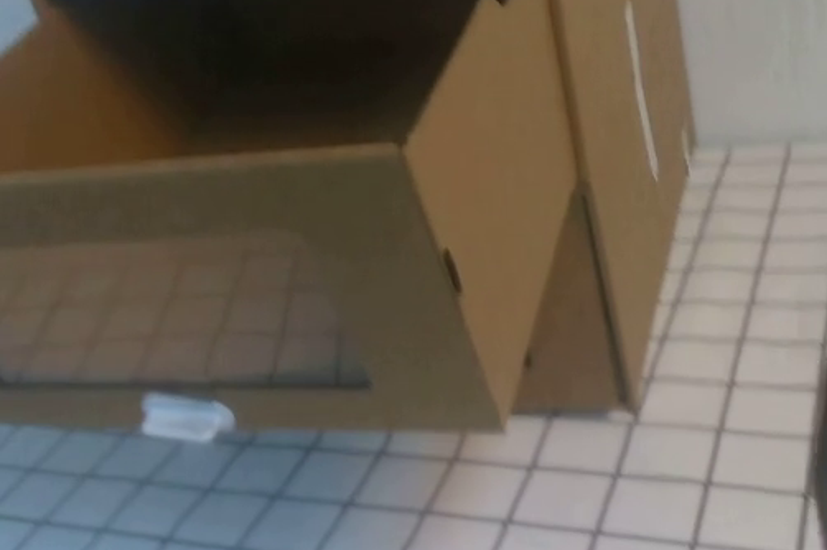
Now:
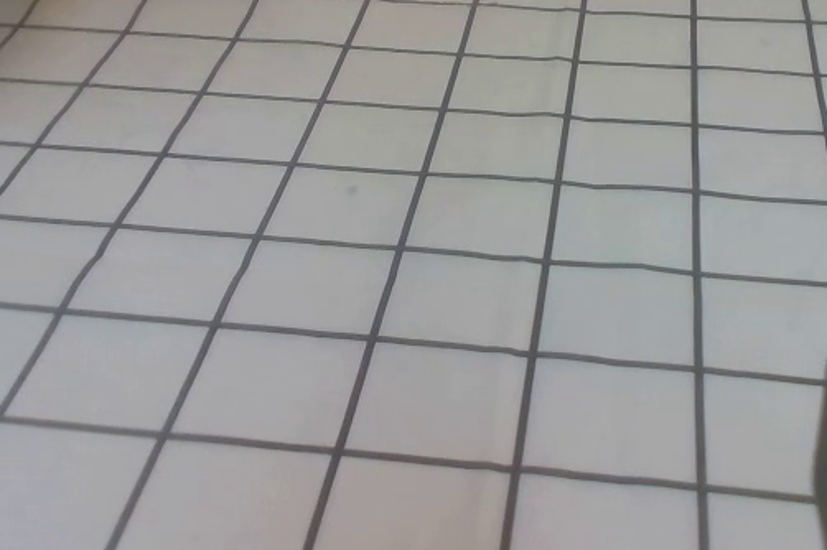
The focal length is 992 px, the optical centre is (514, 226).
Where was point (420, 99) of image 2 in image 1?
[777, 545]
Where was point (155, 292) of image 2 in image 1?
out of view
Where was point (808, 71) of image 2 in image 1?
out of view
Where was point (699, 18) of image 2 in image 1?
out of view
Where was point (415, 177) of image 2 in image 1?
out of view
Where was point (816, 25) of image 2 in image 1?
out of view
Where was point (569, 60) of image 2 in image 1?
out of view
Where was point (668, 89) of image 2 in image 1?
out of view
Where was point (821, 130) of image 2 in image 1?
out of view
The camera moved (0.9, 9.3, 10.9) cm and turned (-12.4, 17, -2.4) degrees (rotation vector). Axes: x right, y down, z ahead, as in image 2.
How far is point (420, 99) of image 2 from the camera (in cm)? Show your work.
Match in image 1: (777, 545)
Lens distortion: small
With the camera's turn undone = (777, 545) rotated by (12.4, -17, 2.4) degrees = (463, 317)
Shift in y = 317 - 99 = 218 px
Pixels from centre = 317 - 226 = 91 px
Depth = (focal length * move down - pixels from centre * move ahead) / shift = (992 * 9.3 - 91 * 10.9) / 218 = (9225.6 - 991.9) / 218 = 8233.7 / 218 = 37.8 cm
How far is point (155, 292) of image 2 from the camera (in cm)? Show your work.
Match in image 1: out of view, so can't triangulate
Depth ≈ 30.8 cm
